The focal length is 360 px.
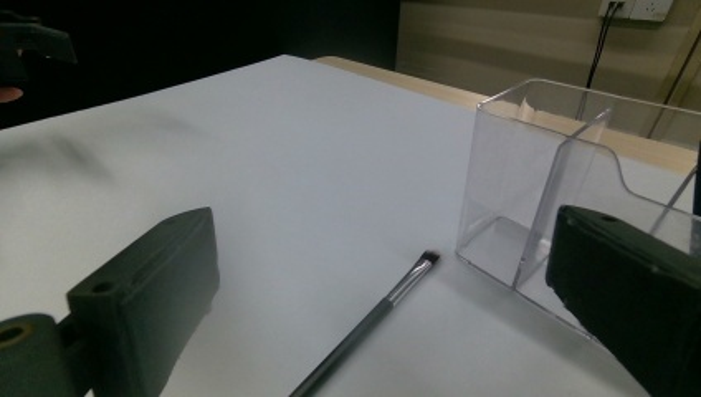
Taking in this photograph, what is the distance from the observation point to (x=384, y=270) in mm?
225

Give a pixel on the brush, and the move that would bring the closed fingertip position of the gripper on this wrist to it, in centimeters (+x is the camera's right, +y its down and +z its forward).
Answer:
(376, 318), offset (0.5, 5.8, 7.9)

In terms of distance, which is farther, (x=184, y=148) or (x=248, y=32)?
(x=248, y=32)

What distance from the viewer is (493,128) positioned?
0.171 m

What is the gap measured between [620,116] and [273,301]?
211mm

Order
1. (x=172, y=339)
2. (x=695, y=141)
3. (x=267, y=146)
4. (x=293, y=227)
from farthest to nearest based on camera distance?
1. (x=267, y=146)
2. (x=293, y=227)
3. (x=695, y=141)
4. (x=172, y=339)

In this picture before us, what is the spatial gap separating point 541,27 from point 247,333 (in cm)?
150.7

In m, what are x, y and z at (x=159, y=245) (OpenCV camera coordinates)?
(-0.034, 0.009, 0.064)

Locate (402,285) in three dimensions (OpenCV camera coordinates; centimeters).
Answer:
(3.1, 5.1, 20.8)

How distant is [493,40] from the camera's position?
1446mm

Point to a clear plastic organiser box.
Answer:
(571, 191)

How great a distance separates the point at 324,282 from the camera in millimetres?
219

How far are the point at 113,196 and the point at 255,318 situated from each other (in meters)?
0.200

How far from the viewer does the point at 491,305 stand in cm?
20.0

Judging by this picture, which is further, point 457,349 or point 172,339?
point 457,349

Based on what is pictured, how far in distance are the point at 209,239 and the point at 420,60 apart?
71.90 inches

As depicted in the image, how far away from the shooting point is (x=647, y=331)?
0.201ft

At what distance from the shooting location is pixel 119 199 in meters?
0.306

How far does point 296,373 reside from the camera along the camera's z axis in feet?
0.572
